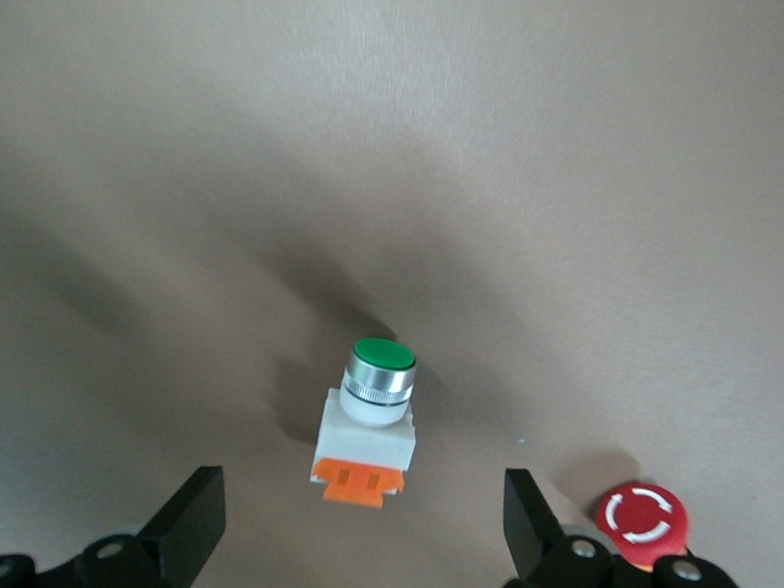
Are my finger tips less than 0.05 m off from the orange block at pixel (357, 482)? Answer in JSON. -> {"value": true}
